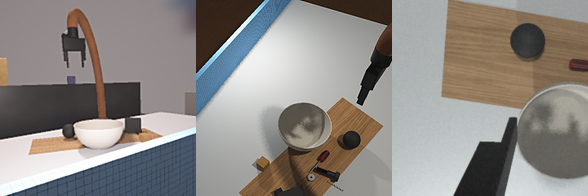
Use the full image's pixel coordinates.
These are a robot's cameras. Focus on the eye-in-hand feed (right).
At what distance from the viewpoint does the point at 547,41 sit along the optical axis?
0.45 m

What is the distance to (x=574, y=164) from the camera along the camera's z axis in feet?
1.58

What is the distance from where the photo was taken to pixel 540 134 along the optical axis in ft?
1.68

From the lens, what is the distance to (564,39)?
0.44m

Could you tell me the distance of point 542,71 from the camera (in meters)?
0.47
